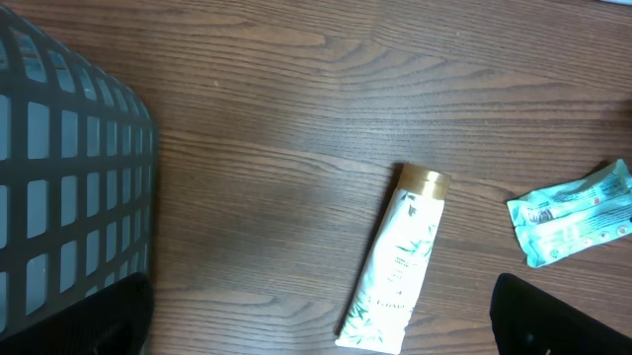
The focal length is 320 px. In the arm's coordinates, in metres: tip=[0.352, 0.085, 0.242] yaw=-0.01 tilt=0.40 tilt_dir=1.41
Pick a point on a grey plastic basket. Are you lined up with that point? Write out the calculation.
Grey plastic basket: at (80, 131)
Where the gripper would land: (301, 196)
Gap right in the picture ≈ -0.127 m
Gap up in the picture ≈ 0.055 m
Picture right, in the arm's axes = (cos(yaw), sin(yaw)) = (cos(-0.01), sin(-0.01)) = (1.000, -0.010)
Picture up, in the arm's axes = (-sin(yaw), cos(yaw)) = (0.010, 1.000)
Move = gap right × picture right + gap up × picture up = -0.127 × (1.000, -0.010) + 0.055 × (0.010, 1.000) = (-0.126, 0.056) m
New position = tip + move = (0.352, 0.085) + (-0.126, 0.056) = (0.226, 0.141) m
Distance to move = √((-0.126)² + 0.056²) = 0.138 m
Lined up (within 0.02 m)? 0.138 ≥ 0.02, so no
